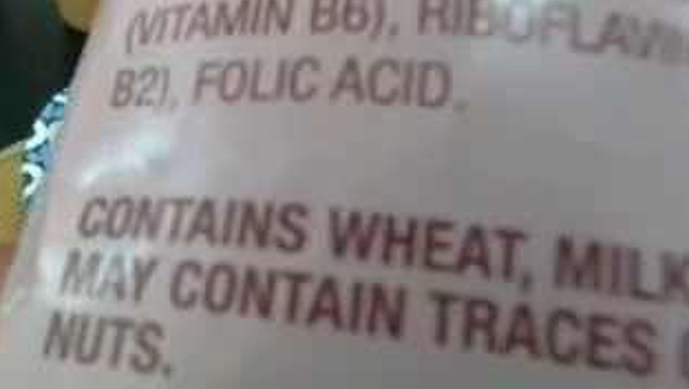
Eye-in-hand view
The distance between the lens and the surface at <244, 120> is 6.4 centimeters.
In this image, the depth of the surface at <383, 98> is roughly 6.3 centimeters.
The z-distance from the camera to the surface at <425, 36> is 6.5 centimeters.
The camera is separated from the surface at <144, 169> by 6.4 centimeters.
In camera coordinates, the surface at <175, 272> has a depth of 6.0 centimeters.
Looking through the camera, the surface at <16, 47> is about 50.9 centimeters away.
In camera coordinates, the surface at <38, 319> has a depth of 6.2 centimeters.
